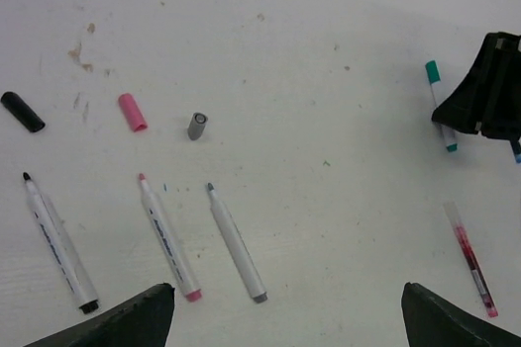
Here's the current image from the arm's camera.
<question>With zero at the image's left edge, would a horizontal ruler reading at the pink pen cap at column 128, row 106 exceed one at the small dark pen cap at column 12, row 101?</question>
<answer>yes</answer>
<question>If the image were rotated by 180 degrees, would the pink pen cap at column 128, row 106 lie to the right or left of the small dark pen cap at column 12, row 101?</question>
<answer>left</answer>
